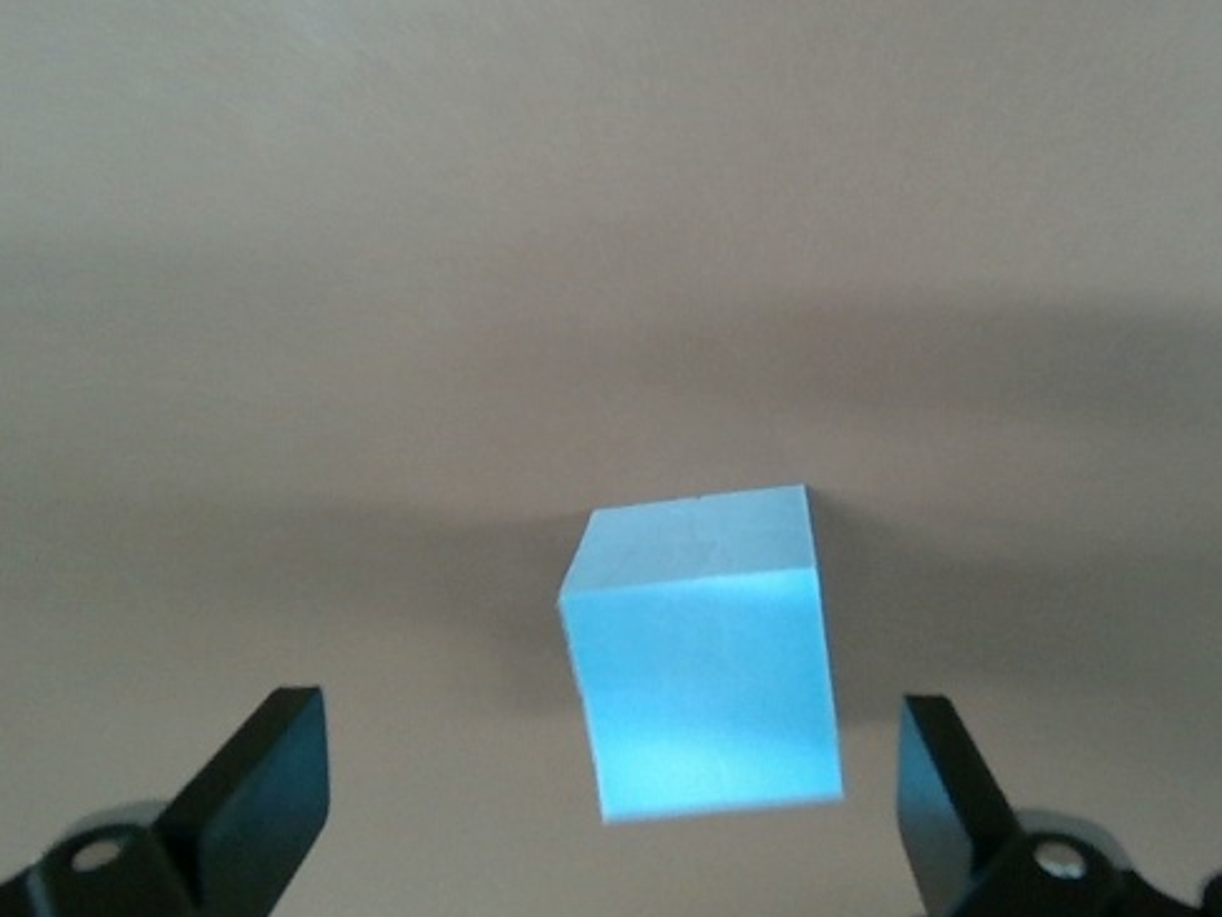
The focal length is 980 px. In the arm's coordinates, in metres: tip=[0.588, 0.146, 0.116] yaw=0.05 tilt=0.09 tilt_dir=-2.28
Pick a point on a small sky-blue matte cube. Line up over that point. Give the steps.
Small sky-blue matte cube: pixel (706, 648)
Where the gripper would land: (655, 563)
Gap right in the image ~ 0.013 m
Gap up in the image ~ -0.017 m
Image right, in the arm's axes = (cos(yaw), sin(yaw)) = (cos(0.05), sin(0.05)) = (0.999, 0.050)
Image up, in the arm's axes = (-sin(yaw), cos(yaw)) = (-0.050, 0.999)
Move = gap right * image right + gap up * image up = 0.013 * (0.999, 0.050) + (-0.017) * (-0.050, 0.999) = (0.014, -0.016) m
Target = tip + move = (0.588, 0.146) + (0.014, -0.016) = (0.602, 0.130) m
Distance to move = sqrt(0.014**2 + (-0.016)**2) = 0.021 m
Lined up already (within 0.02 m)? 0.021 >= 0.02, so no
